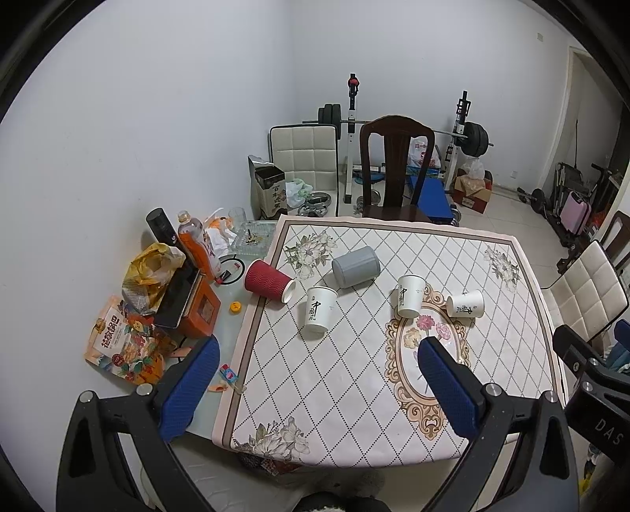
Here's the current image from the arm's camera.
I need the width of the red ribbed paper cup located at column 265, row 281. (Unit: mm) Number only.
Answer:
74
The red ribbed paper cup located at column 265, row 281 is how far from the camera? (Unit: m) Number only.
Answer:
0.575
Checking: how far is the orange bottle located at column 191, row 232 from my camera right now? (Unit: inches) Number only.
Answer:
21.3
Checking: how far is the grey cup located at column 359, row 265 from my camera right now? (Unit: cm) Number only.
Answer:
58.2
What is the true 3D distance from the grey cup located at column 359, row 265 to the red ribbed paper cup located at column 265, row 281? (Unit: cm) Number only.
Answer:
23.0
